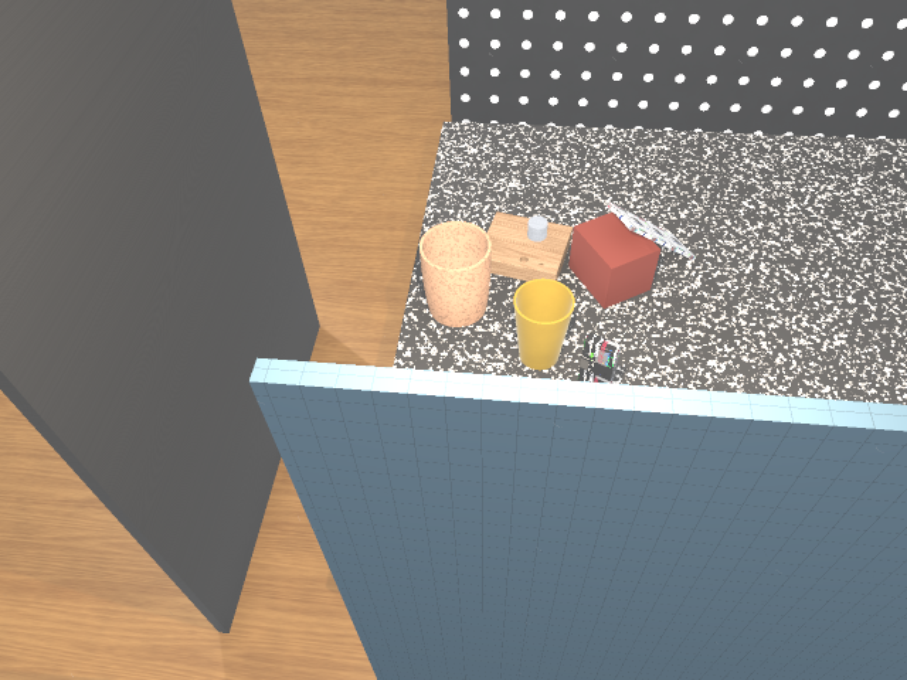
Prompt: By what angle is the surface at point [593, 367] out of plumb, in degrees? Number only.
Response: 0

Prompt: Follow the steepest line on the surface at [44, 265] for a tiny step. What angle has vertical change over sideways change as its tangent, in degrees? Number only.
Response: 90

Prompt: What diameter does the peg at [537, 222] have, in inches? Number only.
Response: 1.1

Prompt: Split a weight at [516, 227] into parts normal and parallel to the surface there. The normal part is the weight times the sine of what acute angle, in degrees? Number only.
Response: 90

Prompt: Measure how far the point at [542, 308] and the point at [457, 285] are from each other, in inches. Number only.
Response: 4.6

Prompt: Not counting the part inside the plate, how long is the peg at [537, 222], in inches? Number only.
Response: 1.0

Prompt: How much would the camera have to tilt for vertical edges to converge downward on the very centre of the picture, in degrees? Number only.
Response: 39

